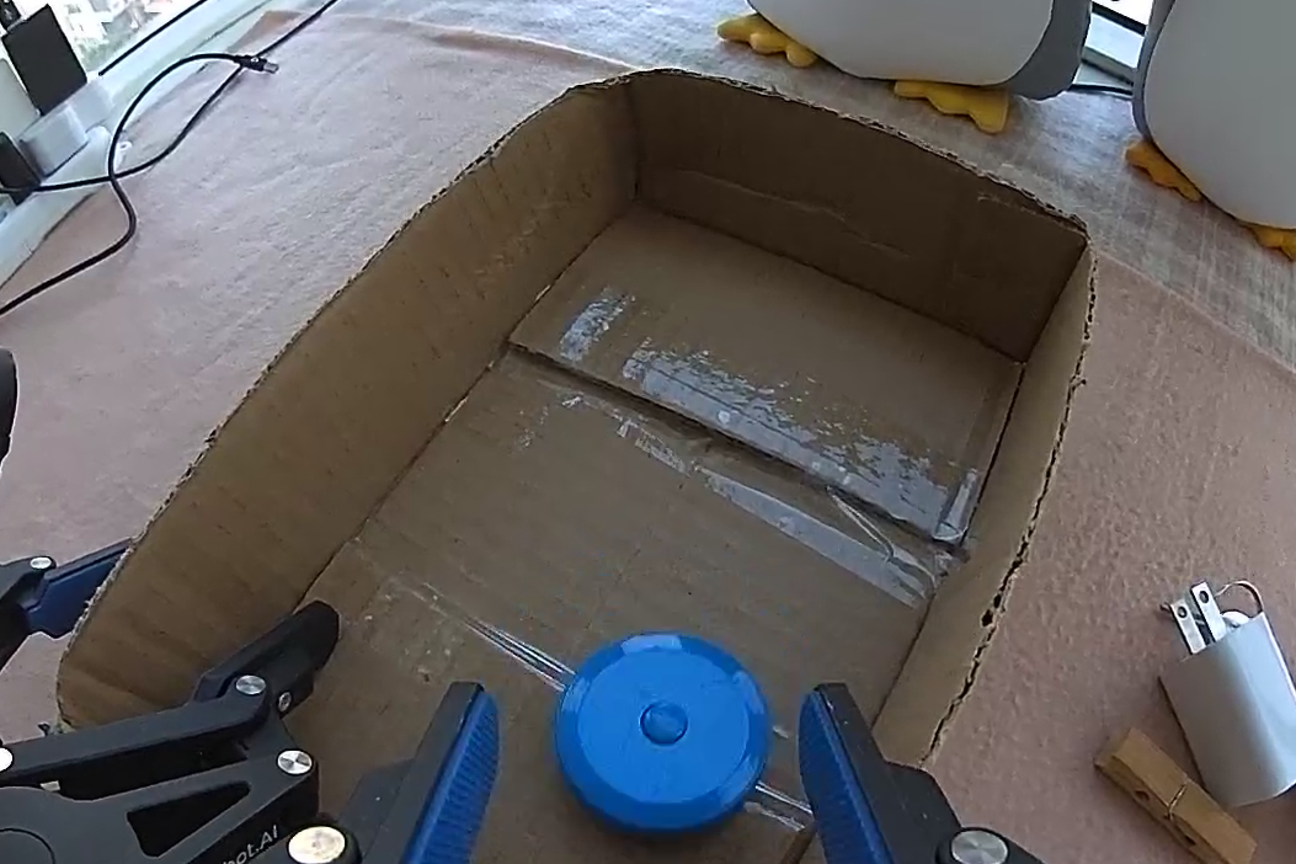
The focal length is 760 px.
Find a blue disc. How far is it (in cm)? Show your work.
Location: (659, 725)
Opposite edges: (554, 733), (768, 733)
Span in pixels = 768 − 554 = 214 px
Actual span ≈ 4.7 cm
Depth = focal length × actual span / span in pixels = 760 × 4.7 / 214 = 16.7 cm
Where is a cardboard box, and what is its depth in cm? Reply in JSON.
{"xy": [728, 364], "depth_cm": 23.1}
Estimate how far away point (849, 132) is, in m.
0.202
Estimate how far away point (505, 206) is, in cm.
21.8
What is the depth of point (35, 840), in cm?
8.8
